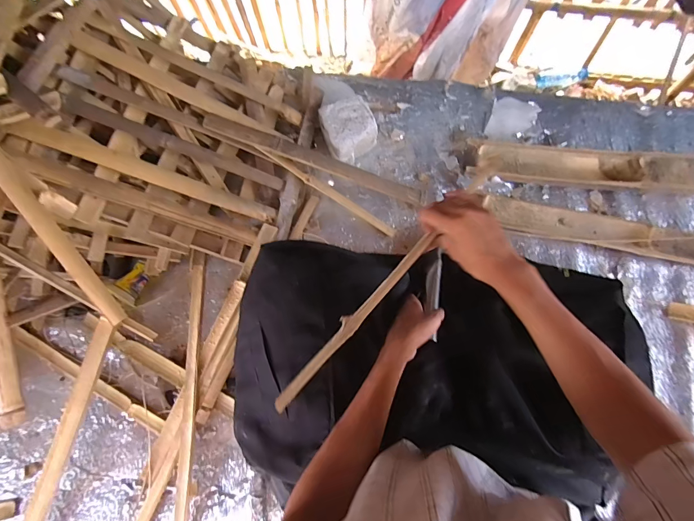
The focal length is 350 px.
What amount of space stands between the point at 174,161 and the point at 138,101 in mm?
128

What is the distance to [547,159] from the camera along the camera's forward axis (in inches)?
31.74

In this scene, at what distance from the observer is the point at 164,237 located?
0.684 metres

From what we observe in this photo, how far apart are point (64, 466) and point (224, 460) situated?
272 mm

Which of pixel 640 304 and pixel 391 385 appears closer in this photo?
pixel 391 385

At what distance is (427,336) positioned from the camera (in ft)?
1.839

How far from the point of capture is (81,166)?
0.677m

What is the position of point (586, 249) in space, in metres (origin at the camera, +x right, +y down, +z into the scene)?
(0.522, -0.023, 0.760)

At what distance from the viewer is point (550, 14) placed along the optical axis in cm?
124.6

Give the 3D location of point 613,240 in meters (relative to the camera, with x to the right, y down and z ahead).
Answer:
(0.571, -0.042, 0.747)

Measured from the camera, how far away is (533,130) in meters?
0.850

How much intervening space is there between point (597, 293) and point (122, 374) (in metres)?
0.893

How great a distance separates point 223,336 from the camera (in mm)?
680

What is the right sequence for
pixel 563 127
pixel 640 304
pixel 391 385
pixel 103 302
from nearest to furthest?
pixel 391 385 < pixel 103 302 < pixel 640 304 < pixel 563 127

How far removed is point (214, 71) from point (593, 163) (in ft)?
2.860

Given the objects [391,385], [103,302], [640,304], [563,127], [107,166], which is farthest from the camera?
[563,127]

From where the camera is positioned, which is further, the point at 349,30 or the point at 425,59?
the point at 349,30

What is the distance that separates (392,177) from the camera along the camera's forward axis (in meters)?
0.831

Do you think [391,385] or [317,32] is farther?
[317,32]

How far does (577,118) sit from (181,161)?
92.5 centimetres

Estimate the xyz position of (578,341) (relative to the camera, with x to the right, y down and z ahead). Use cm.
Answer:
(27.0, 9.5, 40.8)

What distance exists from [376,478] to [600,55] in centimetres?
190.6

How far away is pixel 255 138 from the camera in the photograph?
0.719 meters
